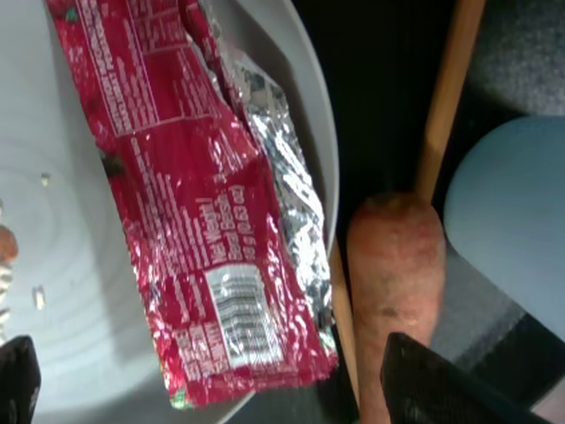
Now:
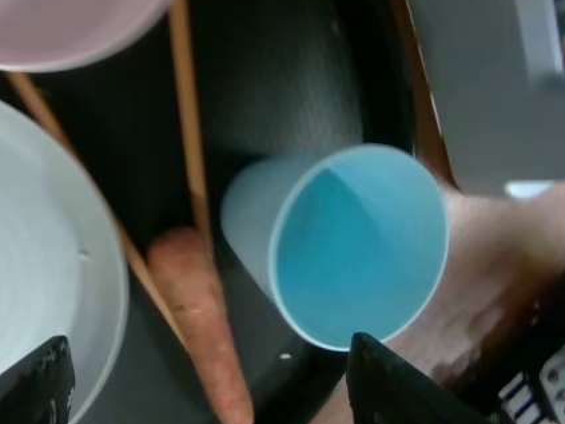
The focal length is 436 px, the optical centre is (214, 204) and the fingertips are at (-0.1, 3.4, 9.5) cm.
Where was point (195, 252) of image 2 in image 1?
[438, 240]
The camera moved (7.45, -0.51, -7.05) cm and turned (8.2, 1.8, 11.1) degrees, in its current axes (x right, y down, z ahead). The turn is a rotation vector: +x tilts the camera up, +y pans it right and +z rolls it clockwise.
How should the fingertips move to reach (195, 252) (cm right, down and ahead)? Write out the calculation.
Match in image 1: (438, 240)
Lens distortion: small
Without the rotation = (438, 240) rotated by (-8.2, -1.8, -11.1) degrees = (433, 260)
Parallax in x = 433 − 195 = 238 px
Pixels from centre = 433 − 214 = 219 px
Depth = (focal length × move right − pixels from centre × move ahead) ÷ parallax = (436 × 7.45 − 219 × (-7.05)) ÷ 238 = (3248.2 − (-1543.95)) ÷ 238 = 4792.15 ÷ 238 = 20.1 cm
Right of the camera = (x − centre x) × depth ÷ focal length = (195 − 214) × 20.1 ÷ 436 = -0.9 cm
Down from the camera = (y − centre y) × depth ÷ focal length = (252 − 204) × 20.1 ÷ 436 = 2.2 cm
Offset = (right, down, depth) − fingertips = (-0.9, 2.2, 20.1) − (-0.1, 3.4, 9.5) = (-0.8, -1.2, 10.6) cm
Would the fingertips close on that exact spot? no
